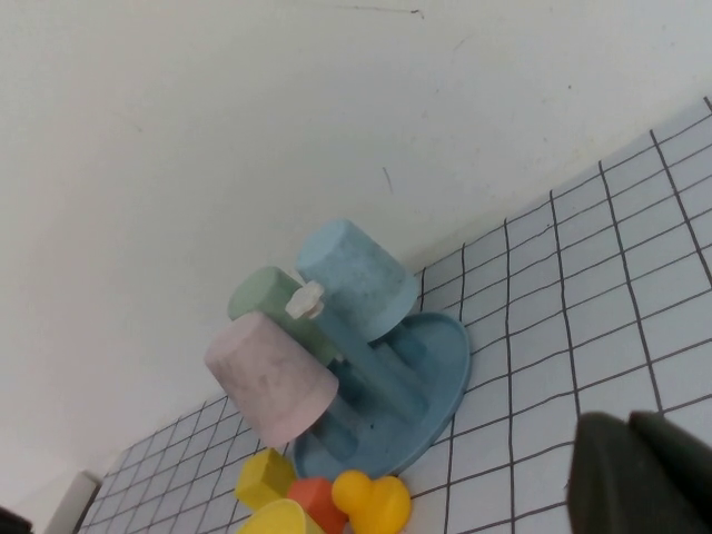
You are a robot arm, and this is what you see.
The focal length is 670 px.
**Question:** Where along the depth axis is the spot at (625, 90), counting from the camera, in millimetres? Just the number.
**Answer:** 519

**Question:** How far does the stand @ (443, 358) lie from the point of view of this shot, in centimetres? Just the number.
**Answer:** 49.3

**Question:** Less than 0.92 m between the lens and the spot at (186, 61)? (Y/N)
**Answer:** Y

